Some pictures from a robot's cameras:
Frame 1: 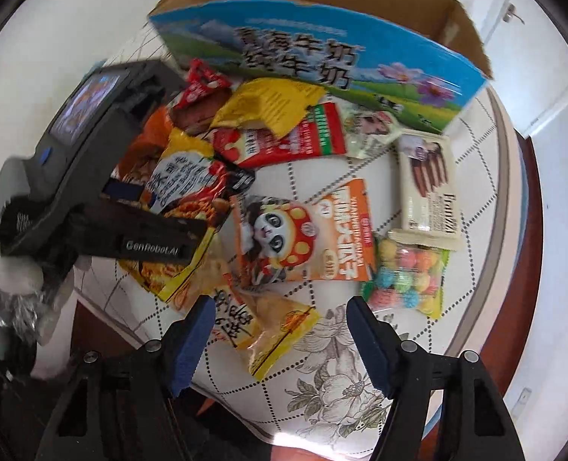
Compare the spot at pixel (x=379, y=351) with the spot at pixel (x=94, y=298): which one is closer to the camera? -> the spot at pixel (x=379, y=351)
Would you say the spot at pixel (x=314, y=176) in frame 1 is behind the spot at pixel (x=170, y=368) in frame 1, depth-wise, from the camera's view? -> yes
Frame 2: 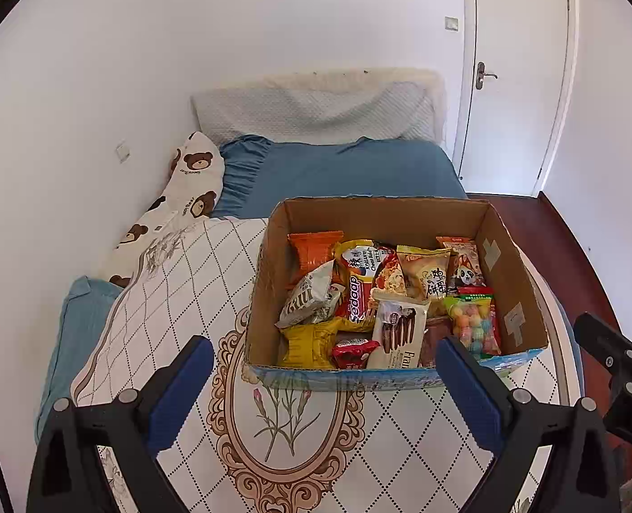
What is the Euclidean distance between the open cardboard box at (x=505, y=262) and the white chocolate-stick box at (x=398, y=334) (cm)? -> 20.3 cm
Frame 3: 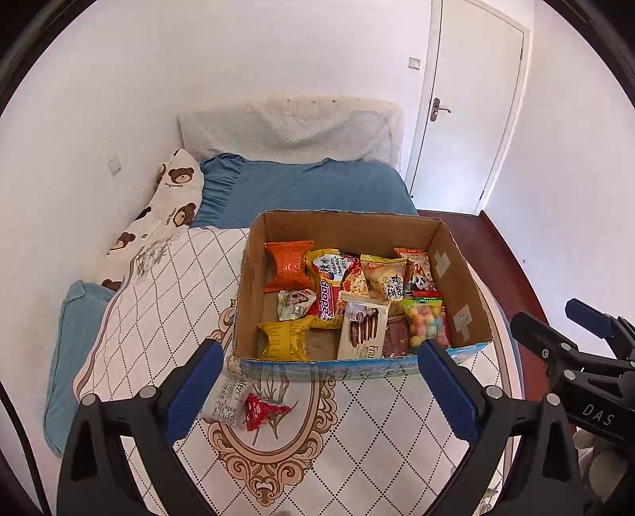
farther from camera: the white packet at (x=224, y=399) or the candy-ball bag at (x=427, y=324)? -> the candy-ball bag
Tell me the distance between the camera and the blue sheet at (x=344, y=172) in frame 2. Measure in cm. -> 132.0 cm
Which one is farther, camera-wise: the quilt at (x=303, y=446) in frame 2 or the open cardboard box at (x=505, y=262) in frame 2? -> the open cardboard box
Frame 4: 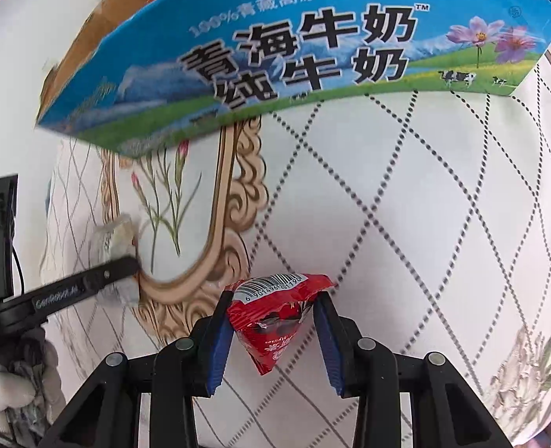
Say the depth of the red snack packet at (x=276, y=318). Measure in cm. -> 10.1 cm
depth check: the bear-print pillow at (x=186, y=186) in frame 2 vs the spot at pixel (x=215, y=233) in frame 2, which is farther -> the bear-print pillow at (x=186, y=186) in frame 2
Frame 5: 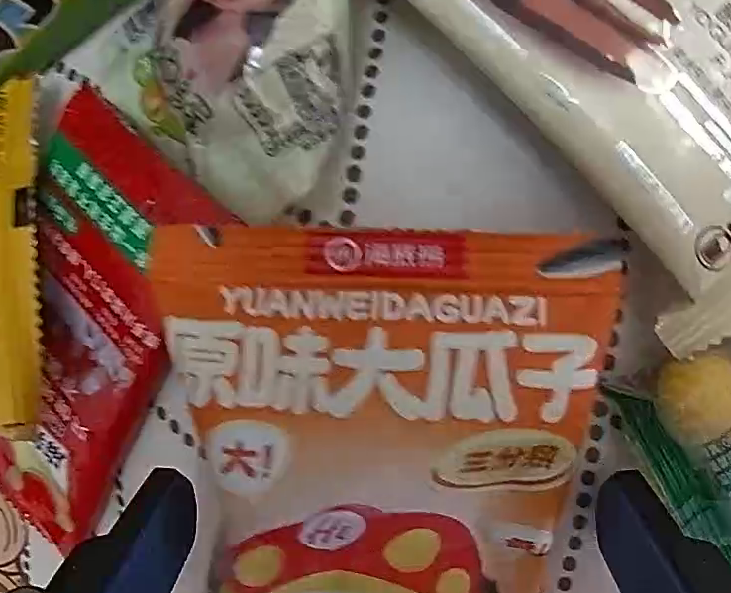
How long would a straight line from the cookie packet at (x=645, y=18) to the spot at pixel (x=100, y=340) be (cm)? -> 12.5 cm
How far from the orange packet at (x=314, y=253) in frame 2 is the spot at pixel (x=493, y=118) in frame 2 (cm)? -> 182.2 cm
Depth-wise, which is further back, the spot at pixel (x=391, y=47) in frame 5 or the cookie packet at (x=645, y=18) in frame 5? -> the spot at pixel (x=391, y=47) in frame 5
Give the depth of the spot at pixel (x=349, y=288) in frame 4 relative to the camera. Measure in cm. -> 13.0 cm
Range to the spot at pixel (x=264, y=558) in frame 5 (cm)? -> 10.1 cm
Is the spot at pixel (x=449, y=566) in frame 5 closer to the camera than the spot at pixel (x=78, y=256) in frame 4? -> yes
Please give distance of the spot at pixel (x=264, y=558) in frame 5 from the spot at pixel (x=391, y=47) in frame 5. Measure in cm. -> 10.2 cm
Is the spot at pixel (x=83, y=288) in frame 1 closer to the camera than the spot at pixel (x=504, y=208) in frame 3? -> yes
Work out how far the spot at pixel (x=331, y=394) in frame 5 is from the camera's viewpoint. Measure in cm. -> 9.2 cm
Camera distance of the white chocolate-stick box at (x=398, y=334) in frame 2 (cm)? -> 31.5 cm
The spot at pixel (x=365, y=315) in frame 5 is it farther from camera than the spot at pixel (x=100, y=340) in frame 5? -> no
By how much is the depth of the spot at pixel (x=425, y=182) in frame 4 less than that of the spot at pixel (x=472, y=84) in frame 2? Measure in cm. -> 115.6 cm
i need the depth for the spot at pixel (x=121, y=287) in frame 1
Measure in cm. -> 20.3 cm
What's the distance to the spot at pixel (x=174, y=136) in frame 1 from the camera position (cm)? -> 18.9 cm
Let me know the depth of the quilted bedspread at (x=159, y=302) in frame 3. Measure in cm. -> 38.6 cm
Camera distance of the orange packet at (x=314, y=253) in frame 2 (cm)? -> 39.9 cm
